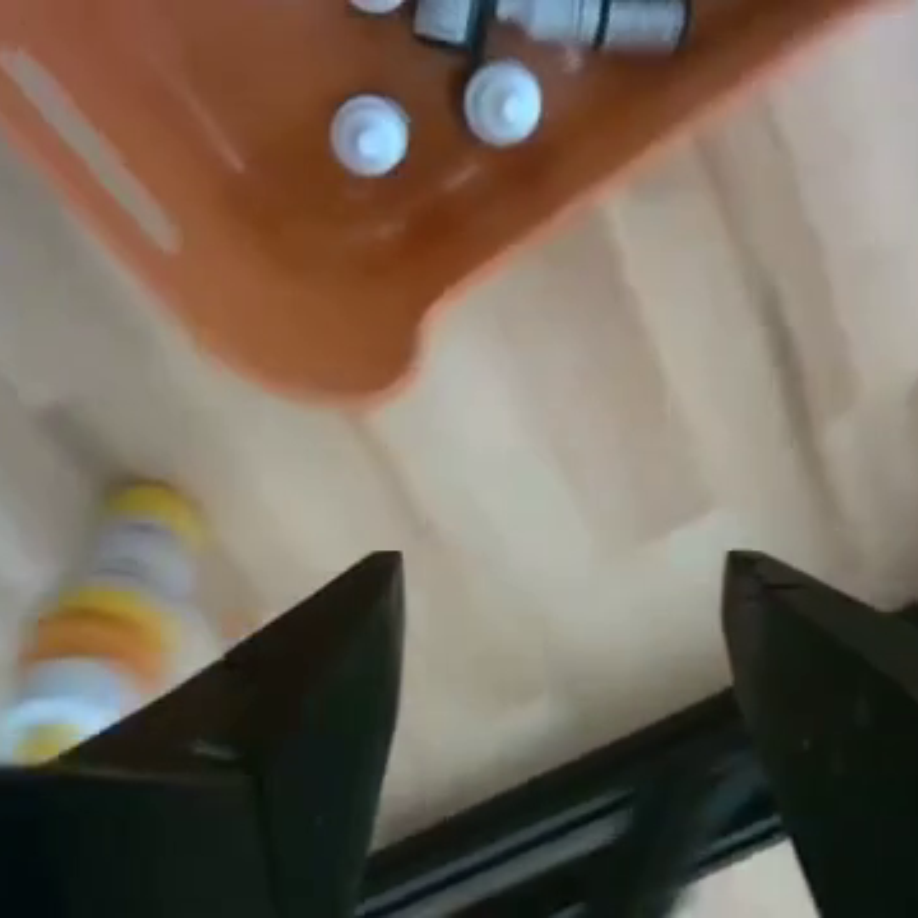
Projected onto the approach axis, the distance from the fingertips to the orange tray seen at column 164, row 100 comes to 0.134 m.
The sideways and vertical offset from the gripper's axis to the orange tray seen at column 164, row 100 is 0.098 m left and 0.067 m up.
